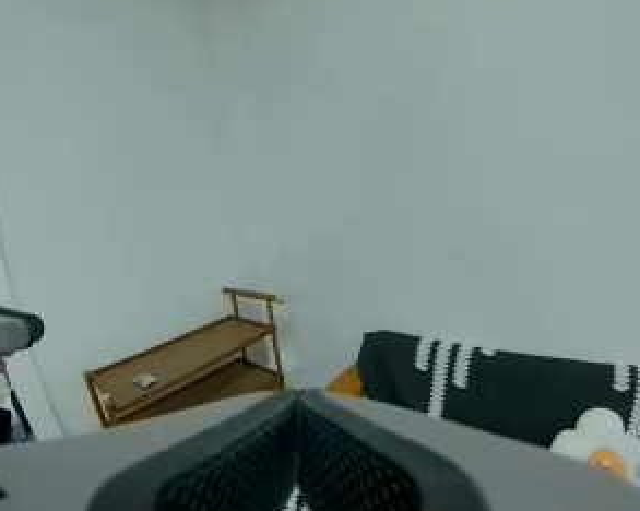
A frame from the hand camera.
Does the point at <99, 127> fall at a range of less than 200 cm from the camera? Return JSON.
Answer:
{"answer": true}
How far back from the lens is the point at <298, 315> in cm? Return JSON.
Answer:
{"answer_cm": 142.8}
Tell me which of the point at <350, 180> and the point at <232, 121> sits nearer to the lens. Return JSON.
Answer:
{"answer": "point at <350, 180>"}
